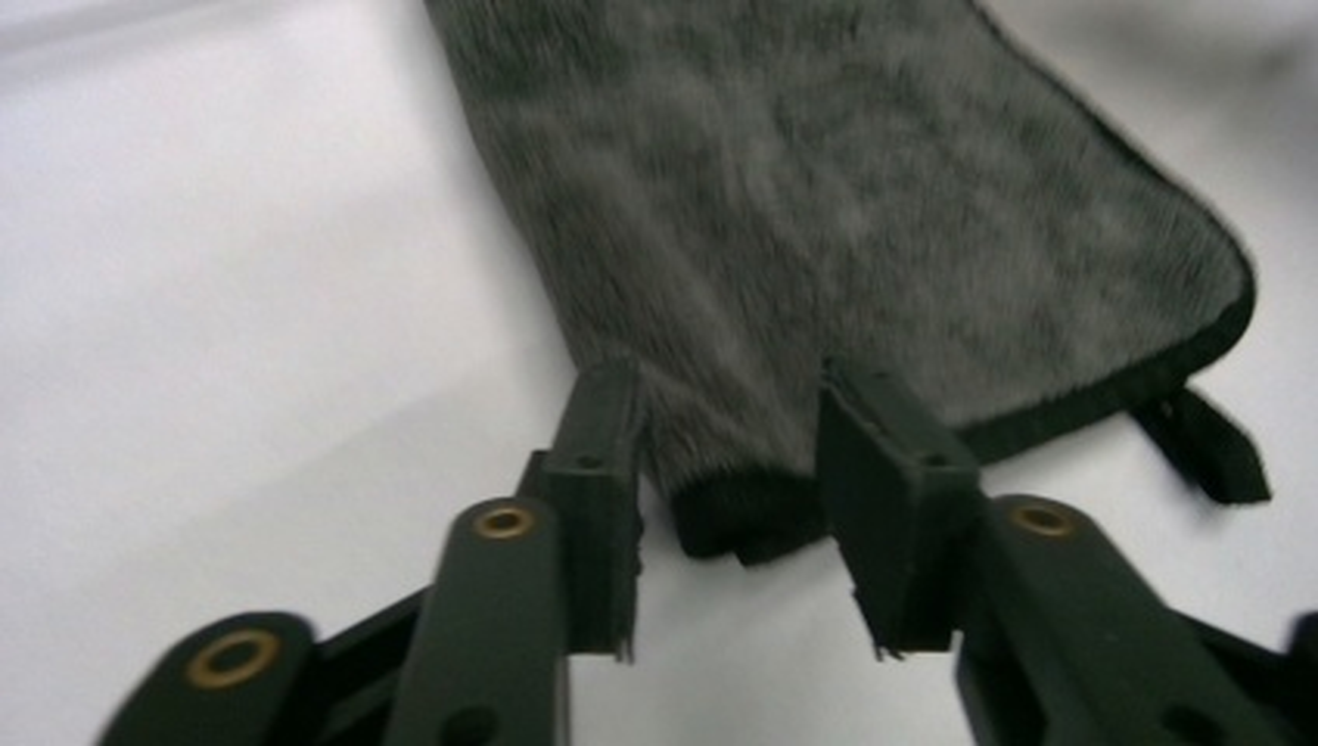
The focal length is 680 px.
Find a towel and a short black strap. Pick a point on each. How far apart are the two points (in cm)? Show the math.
Towel: pixel (840, 203), depth ≈ 16.2 cm
Short black strap: pixel (1201, 446), depth ≈ 15.1 cm
Difference in the image plane ≈ 9.8 cm
Depth difference = 16.2 − 15.1 = 1.1 cm
Distance = √(difference in the image plane² + depth difference²) = √(9.8² + 1.1²) = 9.9 cm
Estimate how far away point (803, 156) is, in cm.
16.8
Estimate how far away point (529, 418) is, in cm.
13.2
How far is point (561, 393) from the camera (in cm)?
13.3
